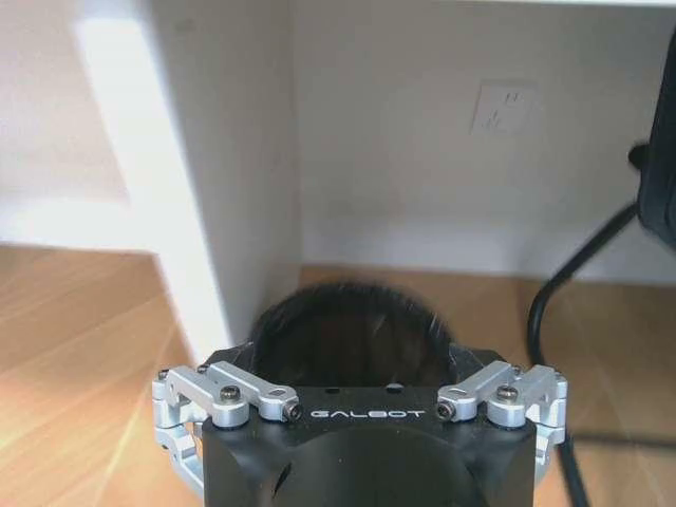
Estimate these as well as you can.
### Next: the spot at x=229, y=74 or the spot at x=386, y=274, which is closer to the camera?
Between the spot at x=229, y=74 and the spot at x=386, y=274, the lens is nearest to the spot at x=229, y=74.

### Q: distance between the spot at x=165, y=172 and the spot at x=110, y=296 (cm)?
Measured point to point, the spot at x=165, y=172 and the spot at x=110, y=296 are 71 cm apart.

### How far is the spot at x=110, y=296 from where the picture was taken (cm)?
The scene depth at the spot at x=110, y=296 is 88 cm.

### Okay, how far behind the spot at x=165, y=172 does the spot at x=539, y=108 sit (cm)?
The spot at x=539, y=108 is farther from the camera than the spot at x=165, y=172 by 41 cm.

